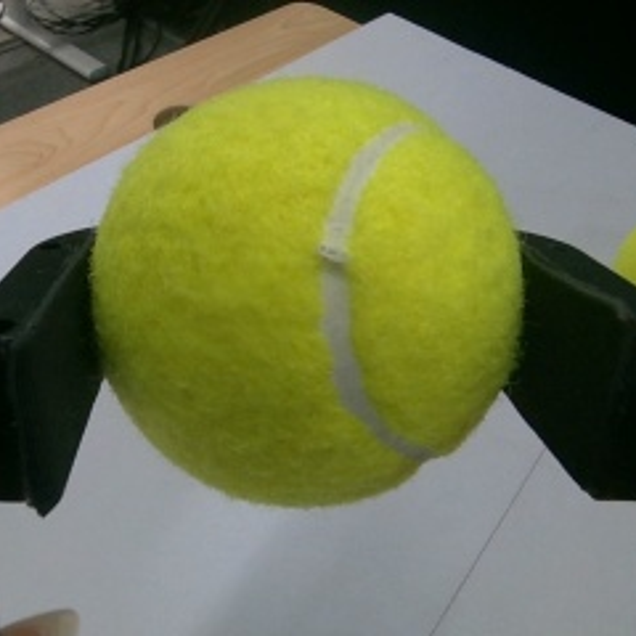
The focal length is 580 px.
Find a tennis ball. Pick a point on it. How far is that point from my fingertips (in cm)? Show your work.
Where the fingertips would meet: pixel (285, 293), depth ≈ 10.8 cm
Tennis ball: pixel (308, 258), depth ≈ 7.4 cm
Forward = object depth - fingertip depth = 7.4 - 10.8 = -3.4 cm
Right of the fingertips ≈ 0.2 cm
Down from the fingertips ≈ -0.3 cm
Total distance = √(forward² + right² + down²) = √((-3.4)² + 0.2² + (-0.3)²) = 3.4 cm
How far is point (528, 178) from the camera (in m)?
0.398
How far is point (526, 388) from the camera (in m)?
0.099
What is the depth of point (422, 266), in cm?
7.5
